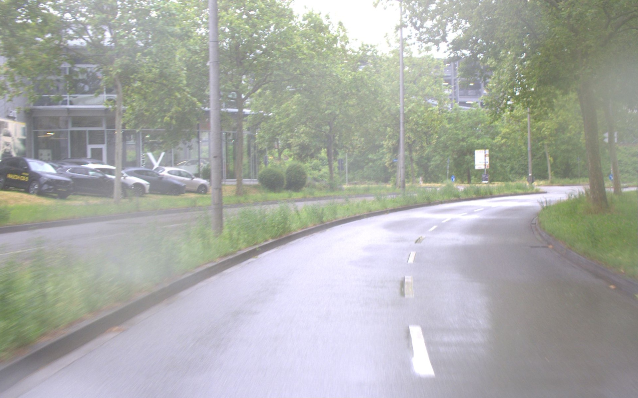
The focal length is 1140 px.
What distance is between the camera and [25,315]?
8866mm

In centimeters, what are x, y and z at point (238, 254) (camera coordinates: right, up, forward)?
(-136, -103, 1977)

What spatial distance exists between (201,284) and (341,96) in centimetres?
5383

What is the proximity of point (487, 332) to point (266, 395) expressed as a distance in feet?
13.1

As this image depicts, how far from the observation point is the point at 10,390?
7905mm

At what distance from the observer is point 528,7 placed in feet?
138

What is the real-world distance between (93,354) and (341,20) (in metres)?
51.1

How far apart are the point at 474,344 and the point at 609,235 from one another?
14742 mm

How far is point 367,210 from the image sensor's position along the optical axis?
39782mm

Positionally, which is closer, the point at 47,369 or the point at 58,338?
the point at 47,369

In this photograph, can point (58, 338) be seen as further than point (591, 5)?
No

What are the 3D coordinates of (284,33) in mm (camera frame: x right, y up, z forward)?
(-1562, 7872, 55564)

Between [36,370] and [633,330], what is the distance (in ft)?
20.8

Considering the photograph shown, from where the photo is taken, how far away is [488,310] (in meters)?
13.3

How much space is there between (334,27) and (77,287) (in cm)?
5047

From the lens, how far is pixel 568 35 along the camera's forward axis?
41.9 meters

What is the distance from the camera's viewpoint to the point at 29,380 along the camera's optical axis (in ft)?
27.2

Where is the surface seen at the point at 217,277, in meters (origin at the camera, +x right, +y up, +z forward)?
(-1.48, -1.22, 17.00)

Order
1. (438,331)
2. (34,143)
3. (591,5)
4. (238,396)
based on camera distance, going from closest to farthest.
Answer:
(238,396) < (438,331) < (591,5) < (34,143)

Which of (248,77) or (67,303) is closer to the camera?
(67,303)

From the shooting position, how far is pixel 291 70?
55.3 m

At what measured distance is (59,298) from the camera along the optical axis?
954 cm

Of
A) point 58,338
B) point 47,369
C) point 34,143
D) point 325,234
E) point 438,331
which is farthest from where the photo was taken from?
point 34,143
